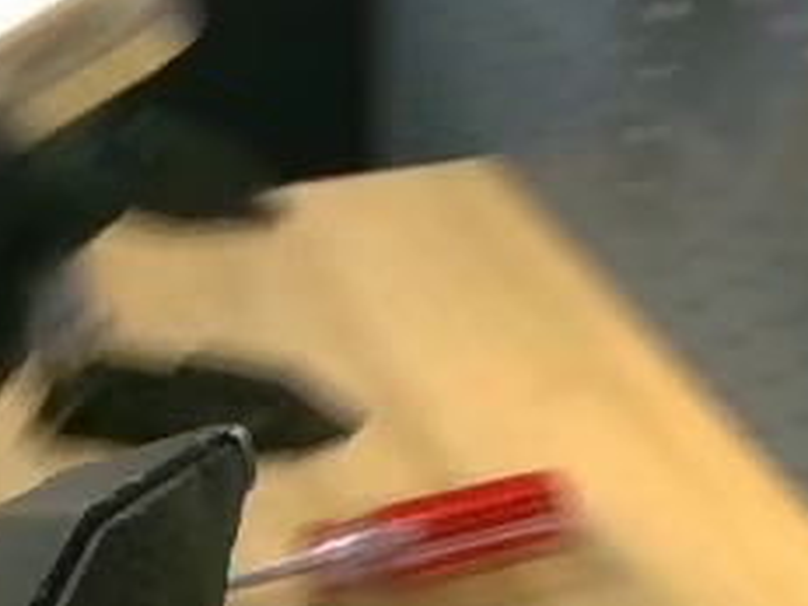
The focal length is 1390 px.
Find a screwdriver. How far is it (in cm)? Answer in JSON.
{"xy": [494, 523], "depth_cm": 43.8}
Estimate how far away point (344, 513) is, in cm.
45.2
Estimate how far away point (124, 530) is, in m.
0.081
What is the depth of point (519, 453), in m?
0.486
